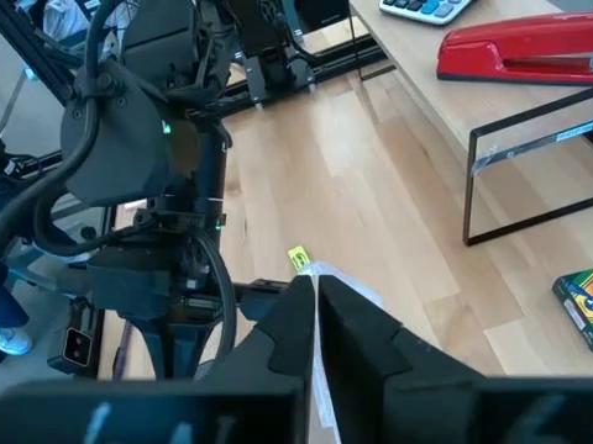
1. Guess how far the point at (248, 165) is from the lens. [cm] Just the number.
68.8
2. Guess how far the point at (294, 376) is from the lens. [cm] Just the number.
5.5
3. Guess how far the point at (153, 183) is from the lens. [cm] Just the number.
21.8
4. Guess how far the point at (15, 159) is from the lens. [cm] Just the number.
81.2
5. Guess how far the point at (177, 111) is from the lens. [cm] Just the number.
23.7
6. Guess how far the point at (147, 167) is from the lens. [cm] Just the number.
21.3
